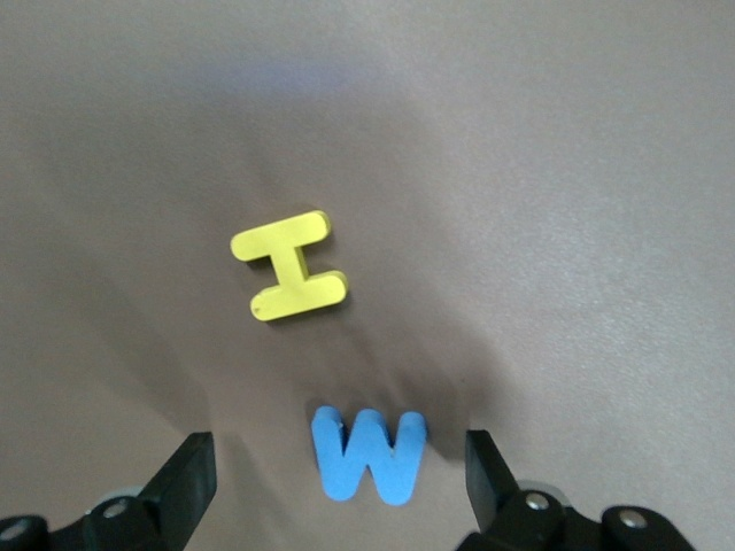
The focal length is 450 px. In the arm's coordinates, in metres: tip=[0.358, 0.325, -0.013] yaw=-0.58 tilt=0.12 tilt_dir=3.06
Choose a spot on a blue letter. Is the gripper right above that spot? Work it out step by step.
Blue letter: pixel (342, 459)
Spot straight below the gripper: (340, 438)
Offset right in the picture ≈ 0.003 m
Offset up in the picture ≈ -0.001 m
Picture right, in the arm's axes = (cos(yaw), sin(yaw)) = (cos(-0.58), sin(-0.58)) = (0.836, -0.548)
Picture up, in the arm's axes = (-sin(yaw), cos(yaw)) = (0.548, 0.836)
Move = offset right * picture right + offset up * picture up = 0.003 * (0.836, -0.548) + (-0.001) * (0.548, 0.836) = (0.002, -0.002) m
Goal = tip + move = (0.358, 0.325) + (0.002, -0.002) = (0.360, 0.323) m
Distance to move = sqrt(0.002^2 + (-0.002)^2) = 0.003 m
Lined up (within 0.02 m)? 0.003 < 0.02, so yes
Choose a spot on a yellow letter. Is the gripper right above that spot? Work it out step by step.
Yellow letter: pixel (300, 292)
Spot straight below the gripper: (340, 438)
Offset right in the picture ≈ -0.008 m
Offset up in the picture ≈ 0.058 m
Picture right, in the arm's axes = (cos(yaw), sin(yaw)) = (cos(-0.58), sin(-0.58)) = (0.836, -0.548)
Picture up, in the arm's axes = (-sin(yaw), cos(yaw)) = (0.548, 0.836)
Move = offset right * picture right + offset up * picture up = -0.008 * (0.836, -0.548) + 0.058 * (0.548, 0.836) = (0.025, 0.053) m
Goal = tip + move = (0.358, 0.325) + (0.025, 0.053) = (0.383, 0.378) m
Distance to move = sqrt(0.025^2 + 0.053^2) = 0.059 m
Lined up (within 0.02 m)? 0.059 >= 0.02, so no
